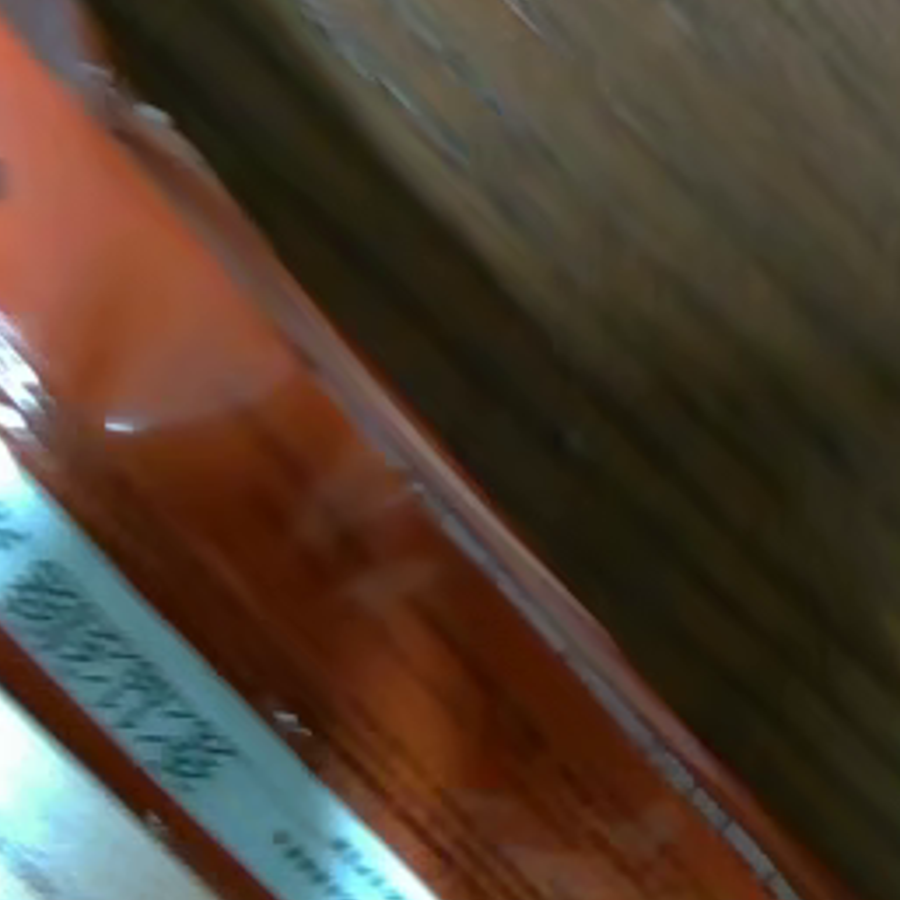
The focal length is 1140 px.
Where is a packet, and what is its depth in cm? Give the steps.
Location: (15, 355)
Edge pixels: (28, 709), (370, 378)
Span in the image = √((370 − 28)² + (709 − 378)²) = 476 px
Physical span ≈ 3.8 cm
Depth = focal length × physical span / span in the image = 1140 × 3.8 / 476 = 9.1 cm
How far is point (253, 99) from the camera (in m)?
0.10
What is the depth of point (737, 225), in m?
0.10
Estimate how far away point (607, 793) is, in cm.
9.2
